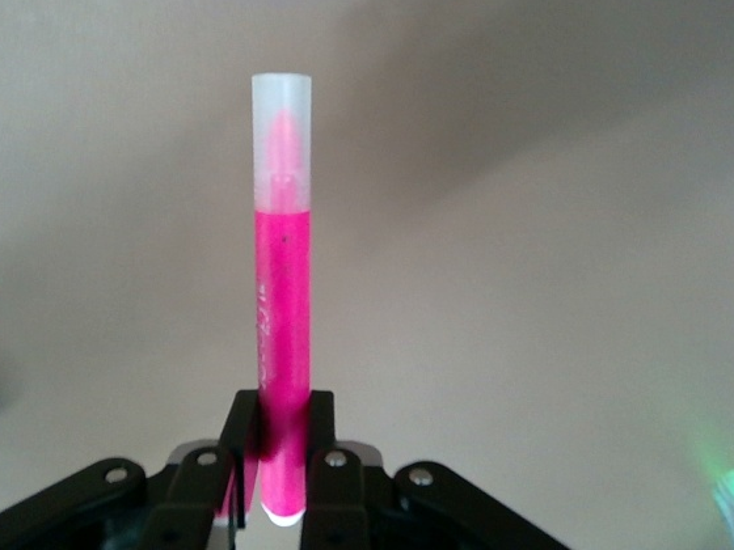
<question>Measure the width of the pen at column 282, row 301 from the image.</question>
<answer>Somewhere near 0.014 m.</answer>
<question>What's the distance from my viewpoint to the pen at column 282, row 301?</question>
<answer>It's 0.132 m away.</answer>
